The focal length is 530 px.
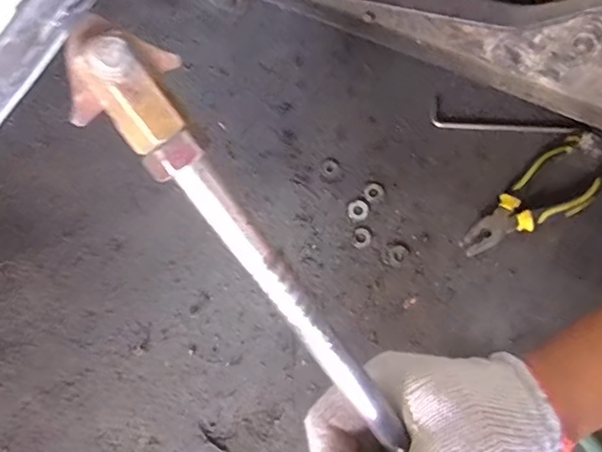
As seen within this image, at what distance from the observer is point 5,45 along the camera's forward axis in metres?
0.170

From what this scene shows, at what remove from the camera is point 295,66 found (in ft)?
2.291

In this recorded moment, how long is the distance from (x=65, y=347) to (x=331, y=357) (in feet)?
1.523

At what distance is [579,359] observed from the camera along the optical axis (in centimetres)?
28.1

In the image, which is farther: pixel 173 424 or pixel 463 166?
pixel 463 166

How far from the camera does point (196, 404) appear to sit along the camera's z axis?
573 millimetres

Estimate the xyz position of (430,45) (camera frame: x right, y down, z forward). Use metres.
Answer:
(0.162, -0.225, 0.664)

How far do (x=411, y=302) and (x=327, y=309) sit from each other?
94 millimetres

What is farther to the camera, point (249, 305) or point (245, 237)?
point (249, 305)

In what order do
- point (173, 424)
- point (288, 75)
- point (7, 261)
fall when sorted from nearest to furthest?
point (173, 424) < point (7, 261) < point (288, 75)

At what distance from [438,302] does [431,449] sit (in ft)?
1.210

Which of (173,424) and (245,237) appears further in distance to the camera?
(173,424)

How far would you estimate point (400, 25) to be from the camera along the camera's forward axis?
2.211ft

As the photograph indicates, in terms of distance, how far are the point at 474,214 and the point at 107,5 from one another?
0.557 meters

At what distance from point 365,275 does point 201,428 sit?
24.3cm

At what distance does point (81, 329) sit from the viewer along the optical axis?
0.604 m

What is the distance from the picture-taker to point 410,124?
661mm

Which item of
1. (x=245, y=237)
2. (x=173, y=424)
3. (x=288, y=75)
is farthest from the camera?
(x=288, y=75)

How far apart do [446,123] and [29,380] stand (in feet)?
1.870

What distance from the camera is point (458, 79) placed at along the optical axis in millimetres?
661

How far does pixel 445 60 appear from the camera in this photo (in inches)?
26.03

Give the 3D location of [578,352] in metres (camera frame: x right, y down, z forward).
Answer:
(0.148, 0.067, 0.282)

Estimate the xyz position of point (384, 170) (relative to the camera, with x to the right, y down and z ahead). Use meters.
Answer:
(0.101, -0.067, 0.642)
